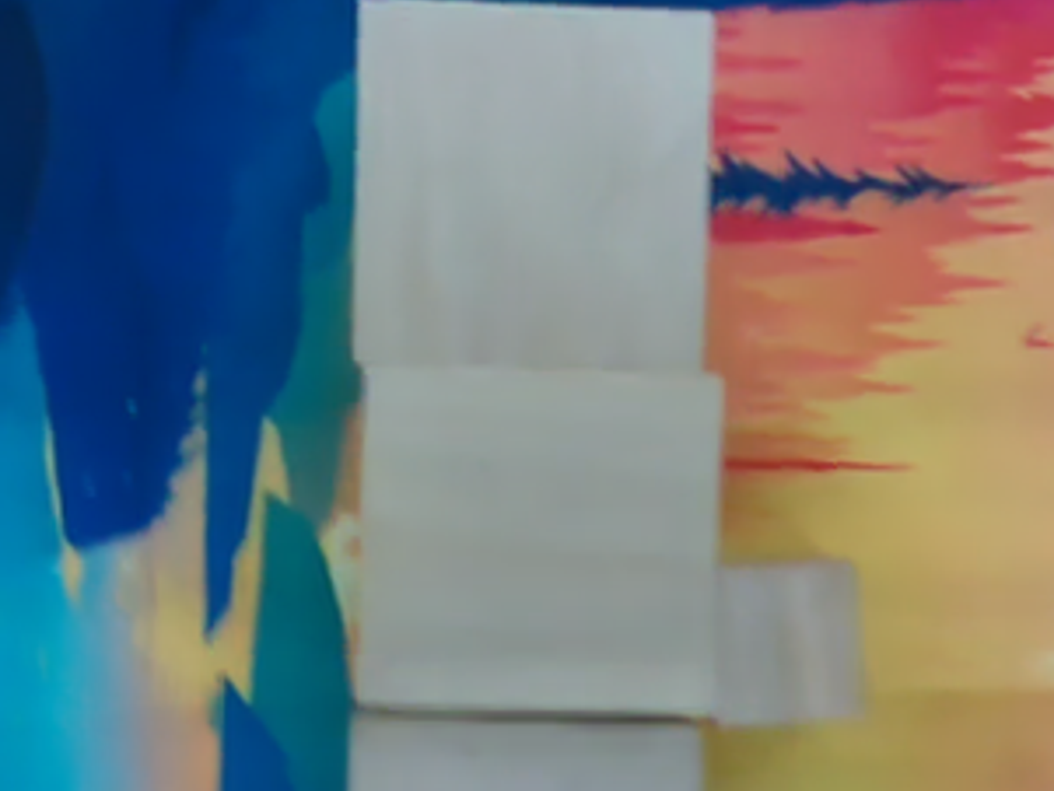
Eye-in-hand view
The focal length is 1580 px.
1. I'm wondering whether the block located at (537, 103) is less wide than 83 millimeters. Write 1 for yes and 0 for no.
1
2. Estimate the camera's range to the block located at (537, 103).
~10.3 inches.
